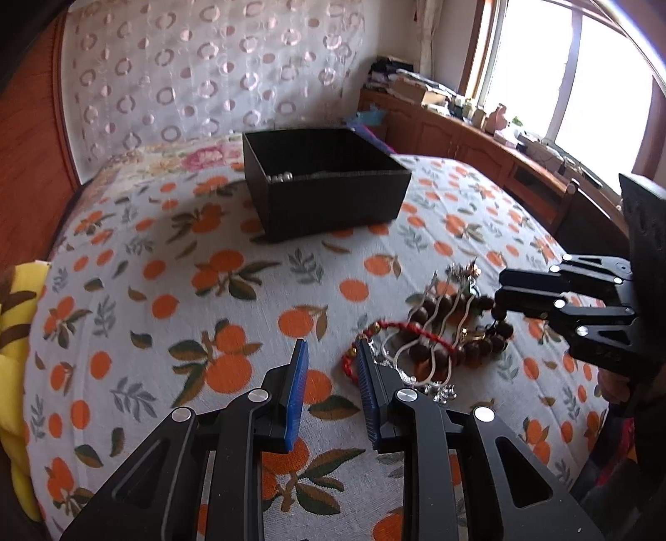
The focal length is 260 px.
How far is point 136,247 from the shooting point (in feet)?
0.59

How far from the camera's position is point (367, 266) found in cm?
19.9

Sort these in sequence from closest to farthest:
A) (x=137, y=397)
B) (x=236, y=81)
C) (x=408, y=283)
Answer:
(x=137, y=397), (x=408, y=283), (x=236, y=81)

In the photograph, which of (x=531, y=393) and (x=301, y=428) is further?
(x=531, y=393)

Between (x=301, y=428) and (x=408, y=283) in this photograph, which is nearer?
(x=301, y=428)

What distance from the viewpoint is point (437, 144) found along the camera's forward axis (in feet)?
4.48

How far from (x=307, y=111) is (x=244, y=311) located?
213.6 cm

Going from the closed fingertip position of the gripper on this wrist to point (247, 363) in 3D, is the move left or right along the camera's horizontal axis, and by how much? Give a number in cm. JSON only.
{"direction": "left", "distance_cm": 4.9}

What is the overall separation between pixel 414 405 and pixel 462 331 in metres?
0.12

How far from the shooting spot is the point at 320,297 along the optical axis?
174mm

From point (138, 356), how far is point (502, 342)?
0.25 metres

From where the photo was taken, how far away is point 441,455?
5.0cm

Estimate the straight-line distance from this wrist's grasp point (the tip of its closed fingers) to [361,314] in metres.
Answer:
0.05

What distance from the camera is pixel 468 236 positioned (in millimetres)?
253

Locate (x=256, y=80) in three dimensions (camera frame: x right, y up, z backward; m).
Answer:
(-0.567, 1.517, -1.410)

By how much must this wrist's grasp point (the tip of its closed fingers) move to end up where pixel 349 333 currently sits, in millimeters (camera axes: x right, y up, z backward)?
(11, 3, -29)

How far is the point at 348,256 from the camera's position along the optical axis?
204 millimetres

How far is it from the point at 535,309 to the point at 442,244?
0.12m

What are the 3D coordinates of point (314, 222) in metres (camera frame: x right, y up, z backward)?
(-0.014, 0.049, -0.203)

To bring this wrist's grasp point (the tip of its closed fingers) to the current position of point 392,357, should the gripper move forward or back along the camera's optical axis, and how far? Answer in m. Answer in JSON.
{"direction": "forward", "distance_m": 0.020}

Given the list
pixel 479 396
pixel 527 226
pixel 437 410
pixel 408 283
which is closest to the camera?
pixel 437 410

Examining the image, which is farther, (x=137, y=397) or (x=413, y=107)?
(x=413, y=107)

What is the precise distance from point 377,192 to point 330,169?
4.52 inches

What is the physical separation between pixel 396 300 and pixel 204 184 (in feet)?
0.79

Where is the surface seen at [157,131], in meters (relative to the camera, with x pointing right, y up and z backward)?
(-1.309, 1.132, -1.326)

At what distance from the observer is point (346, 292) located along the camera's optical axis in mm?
180

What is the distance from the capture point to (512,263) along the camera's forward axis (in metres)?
0.24
